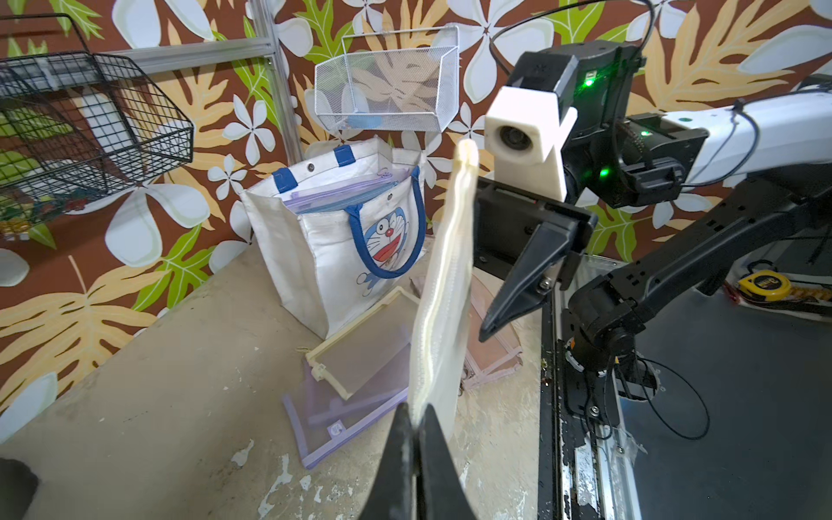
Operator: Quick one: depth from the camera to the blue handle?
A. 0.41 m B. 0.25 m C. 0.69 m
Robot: A. 0.41 m
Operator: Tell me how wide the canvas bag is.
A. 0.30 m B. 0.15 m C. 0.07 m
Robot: A. 0.30 m
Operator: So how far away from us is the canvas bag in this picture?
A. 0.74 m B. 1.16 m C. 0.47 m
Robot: C. 0.47 m
